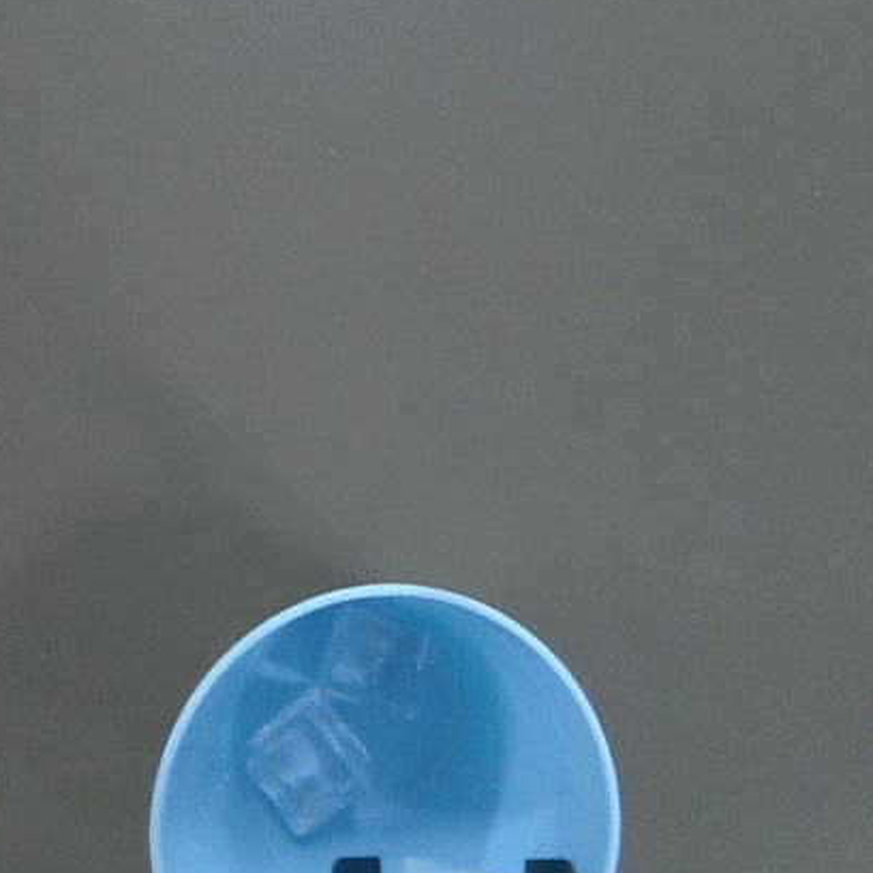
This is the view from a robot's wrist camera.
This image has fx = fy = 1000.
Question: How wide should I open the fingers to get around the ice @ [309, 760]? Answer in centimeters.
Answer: 2.4 cm

